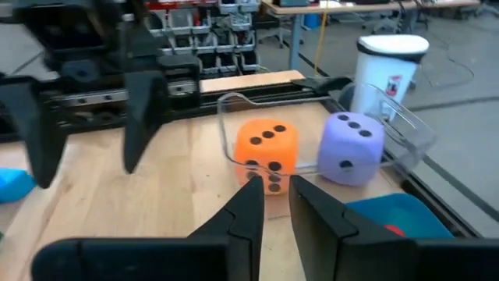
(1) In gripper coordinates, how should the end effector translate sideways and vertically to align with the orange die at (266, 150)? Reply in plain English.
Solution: Move the gripper 0.8 centimeters to the right and 6.3 centimeters down.
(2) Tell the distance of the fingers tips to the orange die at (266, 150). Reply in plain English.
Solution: roughly 20.1 centimeters
